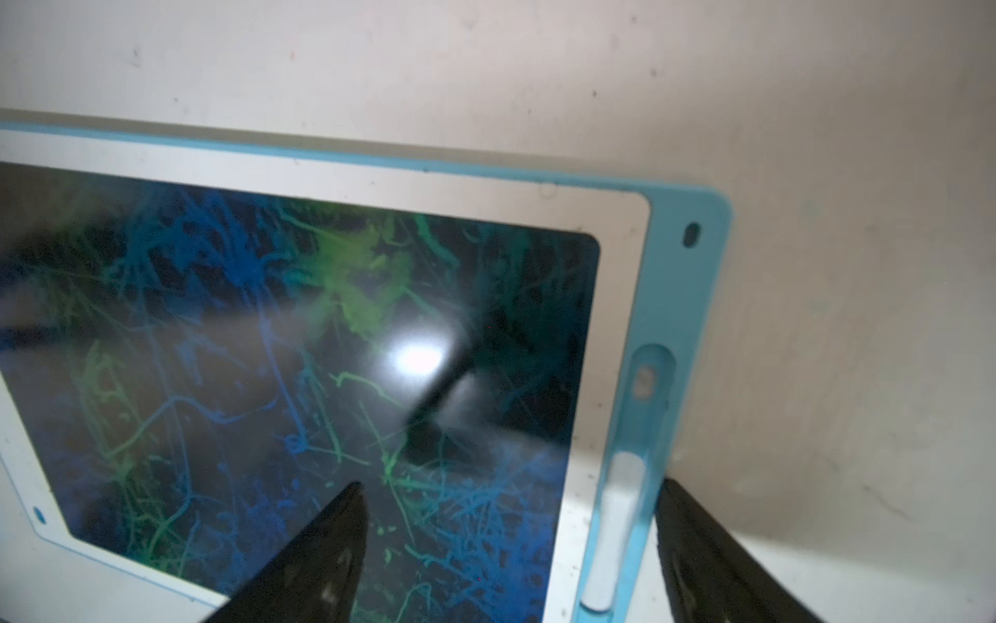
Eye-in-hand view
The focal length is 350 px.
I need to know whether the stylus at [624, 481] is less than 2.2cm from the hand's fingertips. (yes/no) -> no
